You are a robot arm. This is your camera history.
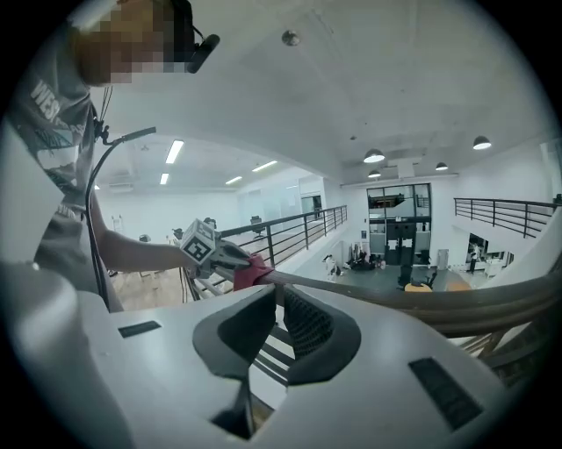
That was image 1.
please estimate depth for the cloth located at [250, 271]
Roughly 38cm.
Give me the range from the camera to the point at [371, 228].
Somewhere near 686cm.
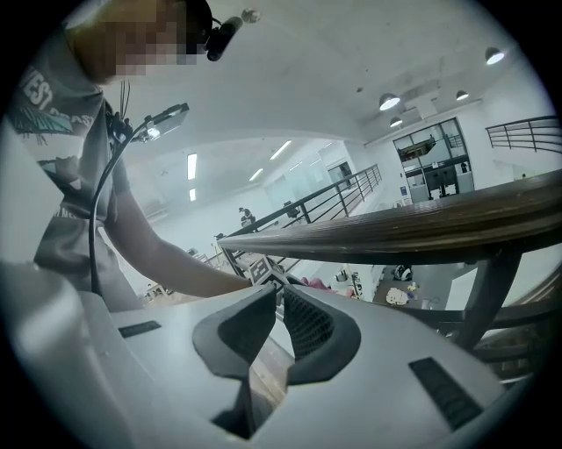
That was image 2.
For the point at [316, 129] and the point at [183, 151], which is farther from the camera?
The point at [183, 151] is deeper.
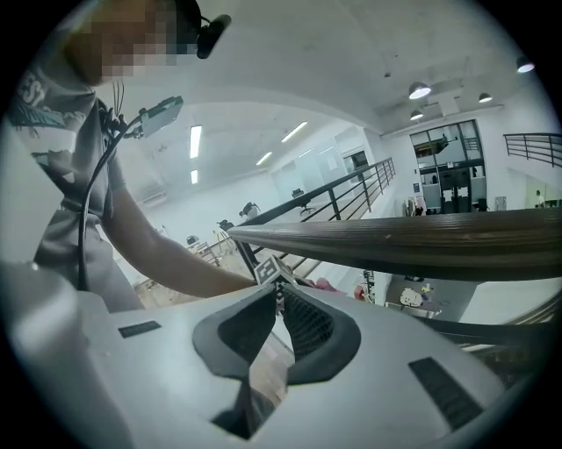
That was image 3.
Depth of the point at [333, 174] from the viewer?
483cm.
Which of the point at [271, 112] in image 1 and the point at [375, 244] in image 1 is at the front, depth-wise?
The point at [271, 112] in image 1 is the nearer one.
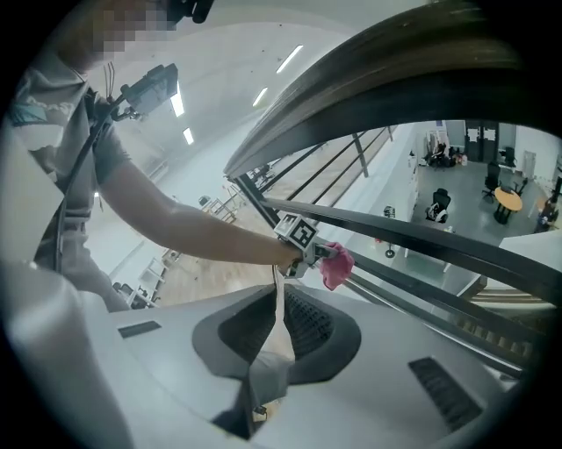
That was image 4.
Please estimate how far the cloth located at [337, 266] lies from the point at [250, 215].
Estimated: 282cm.
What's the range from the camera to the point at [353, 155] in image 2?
Roughly 423cm from the viewpoint.
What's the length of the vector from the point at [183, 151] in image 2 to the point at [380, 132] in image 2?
833cm
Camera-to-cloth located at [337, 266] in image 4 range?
About 37cm from the camera.
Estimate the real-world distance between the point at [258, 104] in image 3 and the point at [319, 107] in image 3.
Around 223cm, point to point.
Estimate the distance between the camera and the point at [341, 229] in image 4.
Approximately 113cm.
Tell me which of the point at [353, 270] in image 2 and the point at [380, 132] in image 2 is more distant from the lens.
The point at [380, 132] in image 2 is deeper.
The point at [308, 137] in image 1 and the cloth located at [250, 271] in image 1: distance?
Approximately 389cm.
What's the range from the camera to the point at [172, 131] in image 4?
It's about 327cm away.
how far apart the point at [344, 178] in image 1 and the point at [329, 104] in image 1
They're about 501cm apart.
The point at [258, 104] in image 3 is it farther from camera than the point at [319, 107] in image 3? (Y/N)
Y.
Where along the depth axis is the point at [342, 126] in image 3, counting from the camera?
Maybe 397cm.
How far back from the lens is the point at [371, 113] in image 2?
I'd say 430cm.
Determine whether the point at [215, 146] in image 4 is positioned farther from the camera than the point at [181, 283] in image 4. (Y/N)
Y.
